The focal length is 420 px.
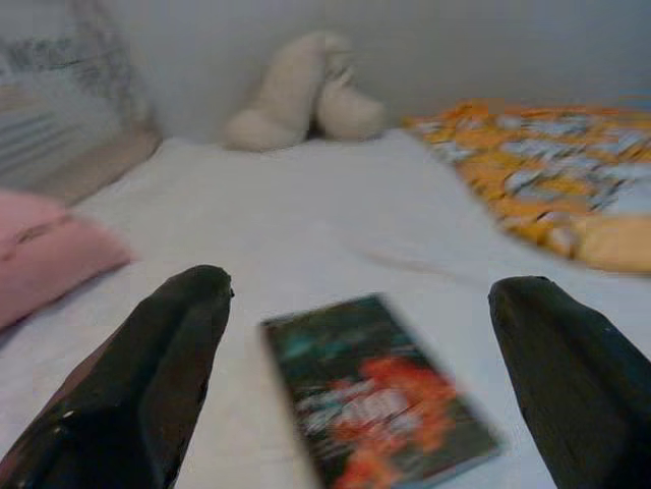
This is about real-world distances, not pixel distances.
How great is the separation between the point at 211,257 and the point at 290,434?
0.34 metres

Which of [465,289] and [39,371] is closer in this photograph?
[39,371]

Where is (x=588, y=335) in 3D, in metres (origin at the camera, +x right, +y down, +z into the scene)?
(0.045, 0.015, 0.071)

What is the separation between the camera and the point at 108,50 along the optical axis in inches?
44.03

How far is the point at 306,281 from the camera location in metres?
0.53

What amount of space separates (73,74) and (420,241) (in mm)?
906

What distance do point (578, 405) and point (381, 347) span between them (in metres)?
0.35

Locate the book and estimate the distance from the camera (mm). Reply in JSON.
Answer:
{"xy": [376, 397], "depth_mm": 356}

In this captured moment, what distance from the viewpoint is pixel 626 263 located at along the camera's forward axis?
495 mm

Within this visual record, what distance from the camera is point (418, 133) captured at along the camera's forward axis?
1.18 metres

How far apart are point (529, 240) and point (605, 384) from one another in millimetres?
566

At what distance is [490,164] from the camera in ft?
2.87

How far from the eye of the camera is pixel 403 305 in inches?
18.62

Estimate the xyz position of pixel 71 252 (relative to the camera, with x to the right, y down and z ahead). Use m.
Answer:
(-0.317, 0.007, 0.502)

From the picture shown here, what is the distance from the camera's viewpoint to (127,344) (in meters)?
0.07

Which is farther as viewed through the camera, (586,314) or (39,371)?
(39,371)

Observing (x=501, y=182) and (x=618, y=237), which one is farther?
(x=501, y=182)

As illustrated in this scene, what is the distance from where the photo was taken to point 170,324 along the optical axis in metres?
0.07
